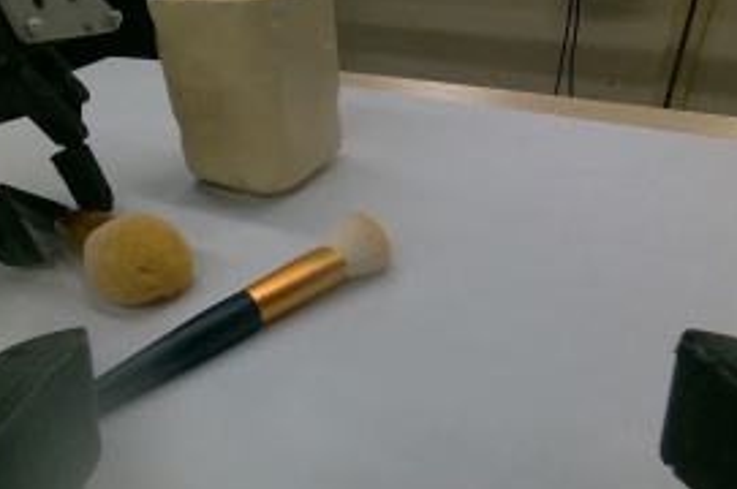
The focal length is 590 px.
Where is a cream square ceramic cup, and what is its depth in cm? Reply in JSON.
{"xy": [248, 44], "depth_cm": 29.0}
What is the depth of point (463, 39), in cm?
145.4
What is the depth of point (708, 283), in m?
0.247
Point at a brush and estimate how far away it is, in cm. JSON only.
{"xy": [352, 256], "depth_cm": 26.4}
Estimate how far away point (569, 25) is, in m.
1.312
